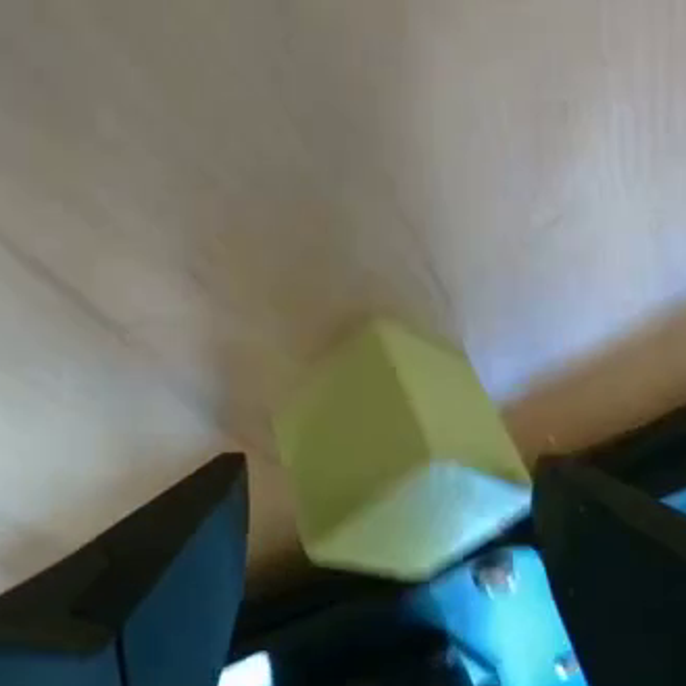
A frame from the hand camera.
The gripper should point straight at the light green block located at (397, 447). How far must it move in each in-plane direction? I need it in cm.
0.0 cm to the right and 1.0 cm up, roughly.
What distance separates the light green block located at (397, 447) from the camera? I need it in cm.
10.1 cm, roughly.
